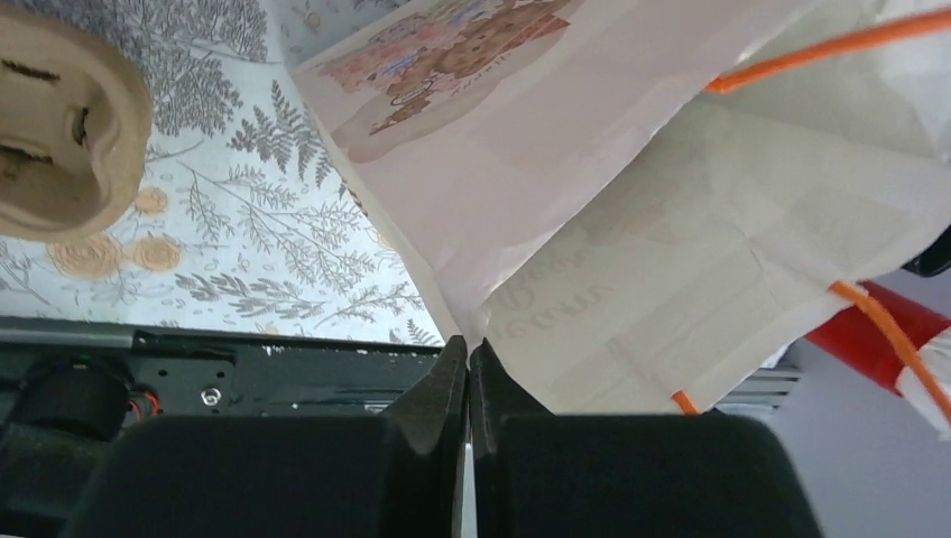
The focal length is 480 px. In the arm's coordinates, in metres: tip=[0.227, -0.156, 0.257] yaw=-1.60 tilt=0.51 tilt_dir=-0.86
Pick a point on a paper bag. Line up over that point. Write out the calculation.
Paper bag: pixel (490, 103)
Spot straight below the gripper: (342, 136)
Offset right in the picture ~ 0.020 m
Offset up in the picture ~ 0.061 m
Picture right, in the arm's axes = (cos(yaw), sin(yaw)) = (cos(-1.60), sin(-1.60)) = (-0.029, -1.000)
Picture up, in the arm's axes = (-sin(yaw), cos(yaw)) = (1.000, -0.029)
Move = offset right * picture right + offset up * picture up = 0.020 * (-0.029, -1.000) + 0.061 * (1.000, -0.029) = (0.060, -0.022) m
New position = tip + move = (0.227, -0.156) + (0.060, -0.022) = (0.287, -0.178) m
Distance to move = sqrt(0.060**2 + (-0.022)**2) = 0.064 m
Lined up before moving (within 0.02 m)? 0.064 >= 0.02, so no
